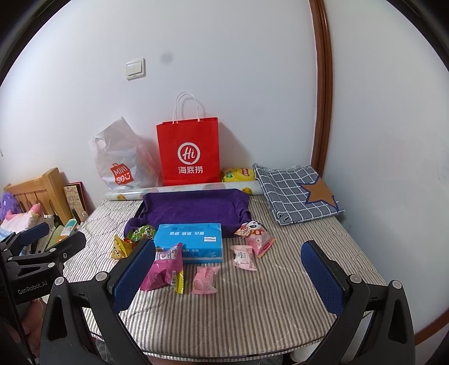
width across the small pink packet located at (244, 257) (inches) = 1.8
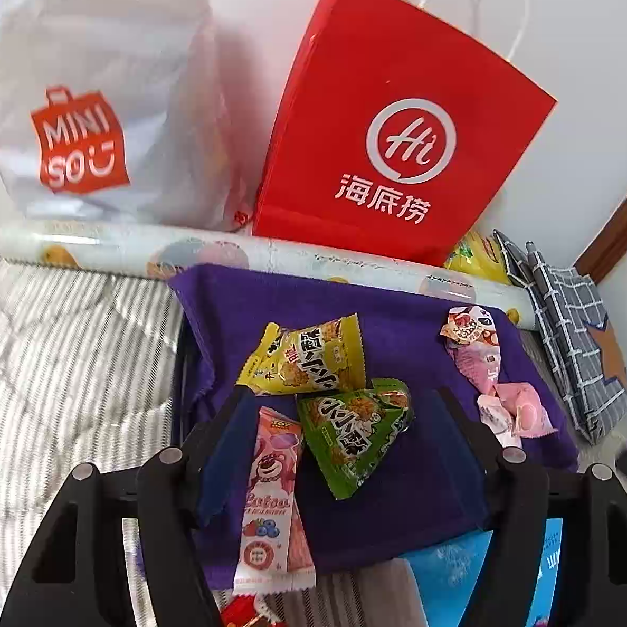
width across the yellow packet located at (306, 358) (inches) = 1.6
